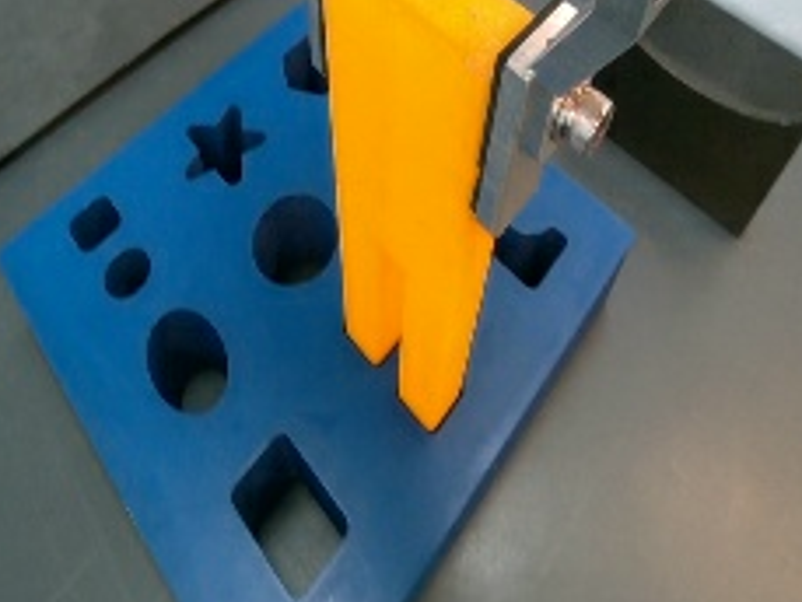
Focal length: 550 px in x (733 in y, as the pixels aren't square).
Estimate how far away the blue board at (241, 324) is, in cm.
25.3
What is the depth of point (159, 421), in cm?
22.9
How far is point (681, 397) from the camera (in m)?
0.28
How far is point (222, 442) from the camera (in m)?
0.22
